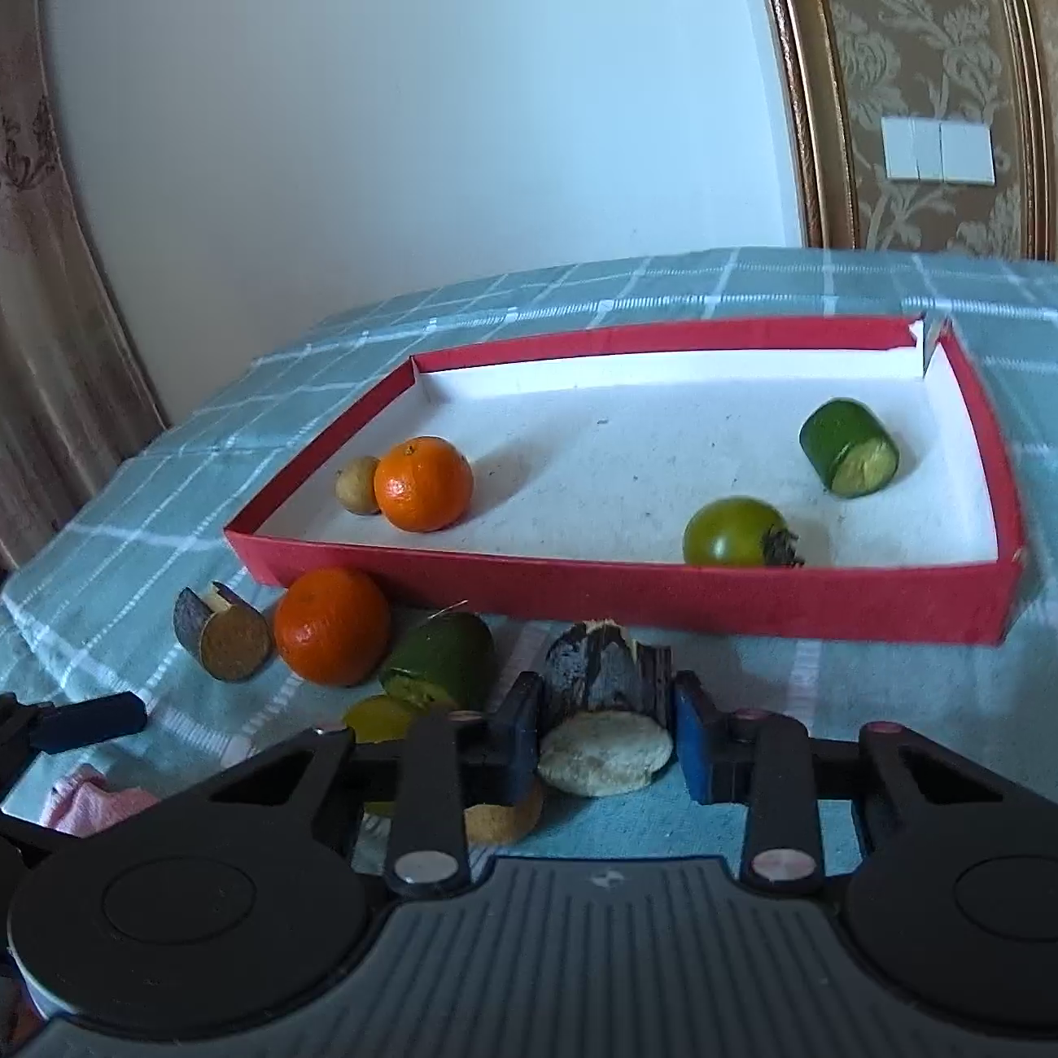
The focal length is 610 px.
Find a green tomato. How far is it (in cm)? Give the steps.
Position in the image: (735, 534)
Endpoints: (684, 532), (791, 532)
Apparent span = 791 − 684 = 107 px
Physical span ≈ 3.3 cm
Depth = focal length × physical span / apparent span = 610 × 3.3 / 107 = 18.8 cm
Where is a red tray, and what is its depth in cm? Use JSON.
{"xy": [776, 607], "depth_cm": 16.7}
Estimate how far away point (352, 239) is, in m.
0.809
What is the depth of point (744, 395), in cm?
29.7
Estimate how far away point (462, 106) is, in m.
0.683
